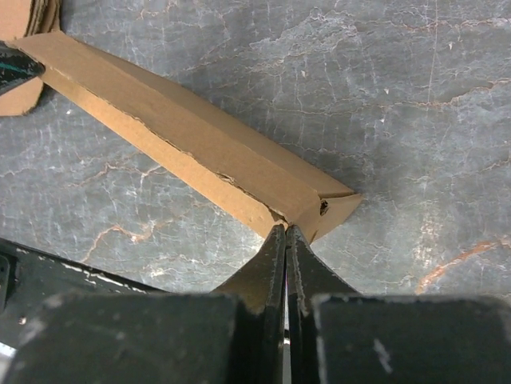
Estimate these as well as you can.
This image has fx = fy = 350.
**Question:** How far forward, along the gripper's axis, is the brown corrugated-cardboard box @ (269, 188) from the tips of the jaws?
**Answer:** 2.2 cm

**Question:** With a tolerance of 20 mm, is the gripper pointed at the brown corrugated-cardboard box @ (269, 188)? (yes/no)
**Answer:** yes

